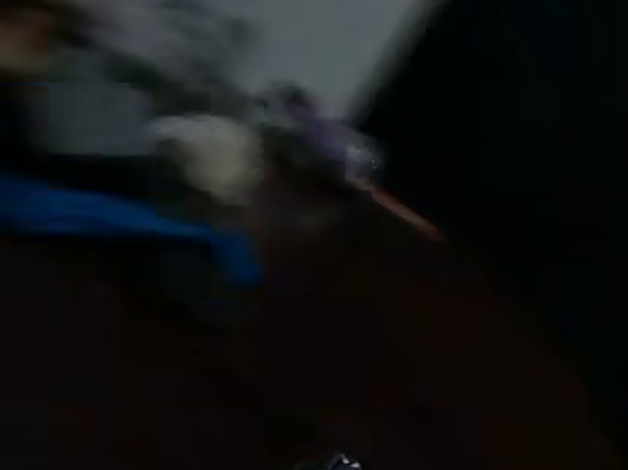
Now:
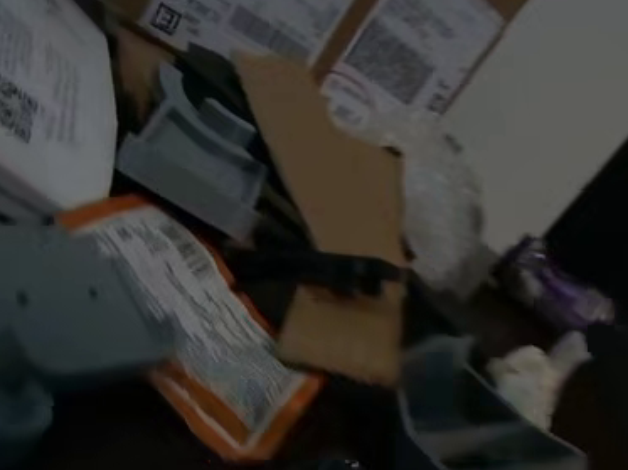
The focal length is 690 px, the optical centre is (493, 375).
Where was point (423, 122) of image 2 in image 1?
out of view
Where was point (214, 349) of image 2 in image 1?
out of view
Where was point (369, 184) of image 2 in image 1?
out of view
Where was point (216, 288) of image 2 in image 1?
out of view
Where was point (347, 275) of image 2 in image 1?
out of view
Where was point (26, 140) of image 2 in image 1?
out of view
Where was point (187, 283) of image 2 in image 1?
out of view
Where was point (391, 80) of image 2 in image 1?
out of view
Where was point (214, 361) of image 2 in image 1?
out of view
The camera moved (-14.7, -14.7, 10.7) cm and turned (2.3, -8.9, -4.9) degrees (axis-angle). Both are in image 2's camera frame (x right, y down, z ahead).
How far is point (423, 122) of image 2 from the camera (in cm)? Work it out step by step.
In image 1: out of view, so can't triangulate
Estimated depth: about 39.0 cm
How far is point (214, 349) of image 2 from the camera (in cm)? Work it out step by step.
In image 1: out of view, so can't triangulate
Estimated depth: about 21.1 cm
